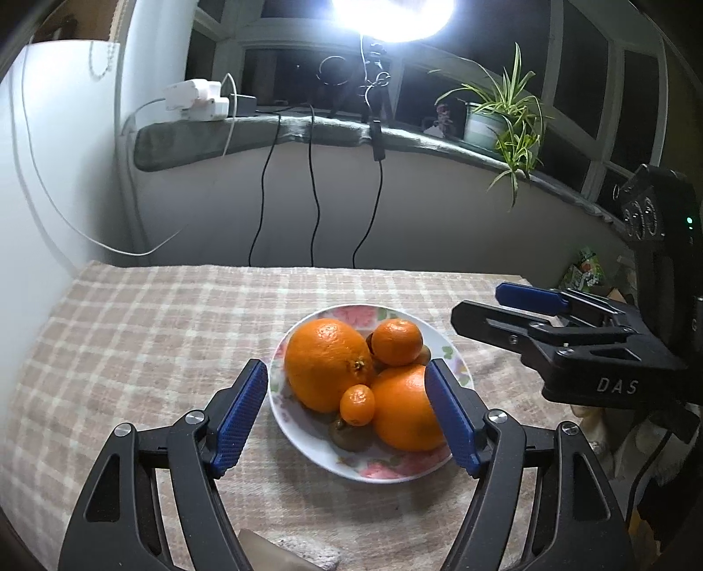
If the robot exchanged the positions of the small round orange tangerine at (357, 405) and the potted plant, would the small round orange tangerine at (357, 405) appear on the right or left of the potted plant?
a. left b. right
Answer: b. right
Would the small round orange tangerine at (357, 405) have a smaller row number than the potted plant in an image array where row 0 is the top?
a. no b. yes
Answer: a. no
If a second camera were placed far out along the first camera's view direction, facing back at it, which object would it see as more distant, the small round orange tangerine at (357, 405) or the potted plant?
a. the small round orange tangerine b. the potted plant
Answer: a. the small round orange tangerine
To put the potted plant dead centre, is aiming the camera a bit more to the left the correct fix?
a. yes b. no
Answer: b. no
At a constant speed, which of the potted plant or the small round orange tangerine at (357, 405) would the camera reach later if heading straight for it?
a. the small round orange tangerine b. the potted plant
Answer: b. the potted plant
